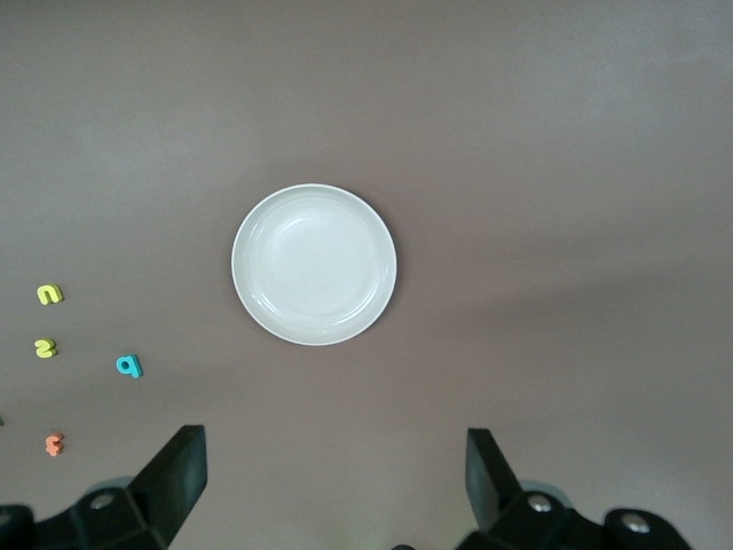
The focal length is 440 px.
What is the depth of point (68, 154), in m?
0.528
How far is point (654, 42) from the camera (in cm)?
50.3
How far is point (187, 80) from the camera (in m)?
0.510
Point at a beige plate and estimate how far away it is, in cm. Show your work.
Position in the image: (315, 264)
Opposite edges: (231, 264), (396, 264)
Apparent size = 396 - 231 = 165 px
True size ≈ 20.0 cm
Depth = focal length * true size / apparent size = 440 * 20.0 / 165 = 53.3 cm
